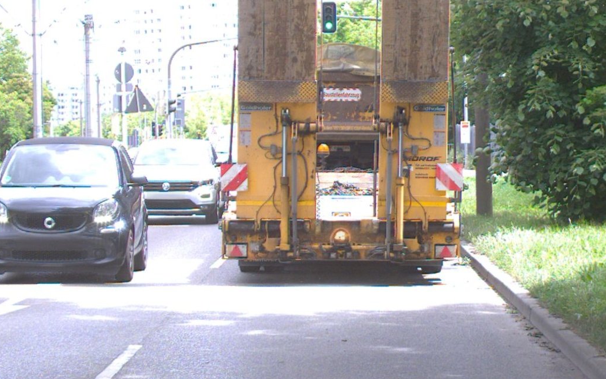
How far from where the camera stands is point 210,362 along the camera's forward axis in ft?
46.2

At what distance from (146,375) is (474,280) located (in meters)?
9.24

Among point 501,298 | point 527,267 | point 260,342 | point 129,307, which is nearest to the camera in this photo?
point 260,342

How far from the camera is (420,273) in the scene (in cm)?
2281

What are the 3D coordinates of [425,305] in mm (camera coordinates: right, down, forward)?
(1135, 1069, 18647)

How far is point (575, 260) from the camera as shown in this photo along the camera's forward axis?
72.3ft

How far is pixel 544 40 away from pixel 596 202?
8.26 ft

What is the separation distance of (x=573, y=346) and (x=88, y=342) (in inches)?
144

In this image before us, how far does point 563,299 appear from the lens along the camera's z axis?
1707cm

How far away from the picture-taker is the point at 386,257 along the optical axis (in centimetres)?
2097

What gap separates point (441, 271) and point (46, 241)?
452 centimetres

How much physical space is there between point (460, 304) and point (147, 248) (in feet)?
14.0

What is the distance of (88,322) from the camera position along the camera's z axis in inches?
669

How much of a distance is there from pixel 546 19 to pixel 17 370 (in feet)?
53.4

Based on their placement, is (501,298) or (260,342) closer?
(260,342)

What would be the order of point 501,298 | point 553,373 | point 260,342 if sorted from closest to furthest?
point 553,373
point 260,342
point 501,298

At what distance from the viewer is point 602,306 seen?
625 inches

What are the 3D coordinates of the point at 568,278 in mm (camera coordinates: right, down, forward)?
(2498, 834, 18895)

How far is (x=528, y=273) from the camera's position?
69.0 ft

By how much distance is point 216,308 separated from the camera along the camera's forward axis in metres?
18.3

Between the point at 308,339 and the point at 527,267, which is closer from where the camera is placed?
the point at 308,339

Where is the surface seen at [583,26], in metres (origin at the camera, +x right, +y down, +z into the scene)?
(4.06, -2.35, 29.04)

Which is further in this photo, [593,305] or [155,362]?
[593,305]
